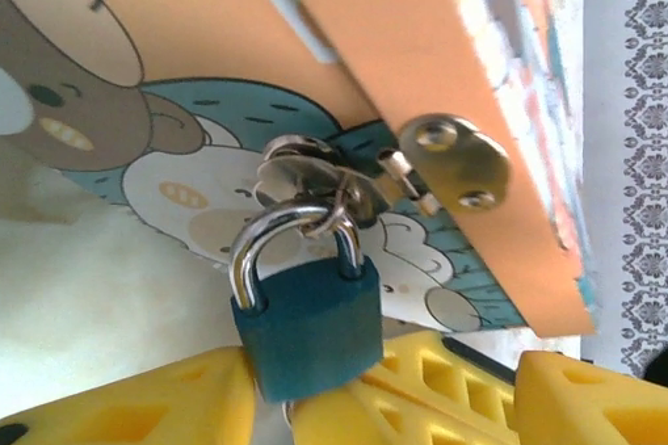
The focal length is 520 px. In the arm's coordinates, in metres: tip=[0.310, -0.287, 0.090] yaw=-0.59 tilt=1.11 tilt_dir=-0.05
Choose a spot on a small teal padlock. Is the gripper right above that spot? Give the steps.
Small teal padlock: pixel (306, 320)
Spot straight below the gripper: (136, 325)
Offset right in the image ≈ -0.016 m (measured in the arm's xy plane; from this camera angle, the point appears right of the landing spot)
Offset up in the image ≈ 0.012 m
Image right, in the arm's axes = (cos(yaw), sin(yaw)) = (cos(-0.59), sin(-0.59)) = (0.831, -0.556)
Image up, in the arm's axes = (-sin(yaw), cos(yaw)) = (0.556, 0.831)
Move = offset right × image right + offset up × image up = -0.016 × (0.831, -0.556) + 0.012 × (0.556, 0.831) = (-0.007, 0.019) m
Goal = tip + move = (0.310, -0.287) + (-0.007, 0.019) = (0.303, -0.268) m
Distance to move = √((-0.007)² + 0.019²) = 0.02025 m
Lined up (within 0.02 m)? 0.02025 ≥ 0.02, so no
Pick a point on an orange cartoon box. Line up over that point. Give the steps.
Orange cartoon box: pixel (172, 19)
Spot straight below the gripper: (136, 325)
Offset right in the image ≈ -0.041 m (measured in the arm's xy plane; from this camera angle, the point appears right of the landing spot)
Offset up in the image ≈ 0.054 m
Image right, in the arm's axes = (cos(yaw), sin(yaw)) = (cos(-0.59), sin(-0.59)) = (0.831, -0.556)
Image up, in the arm's axes = (-sin(yaw), cos(yaw)) = (0.556, 0.831)
Move = offset right × image right + offset up × image up = -0.041 × (0.831, -0.556) + 0.054 × (0.556, 0.831) = (-0.004, 0.068) m
Goal = tip + move = (0.310, -0.287) + (-0.004, 0.068) = (0.306, -0.219) m
Distance to move = √((-0.004)² + 0.068²) = 0.068 m
Lined up to begin with (within 0.02 m)? 0.068 ≥ 0.02, so no
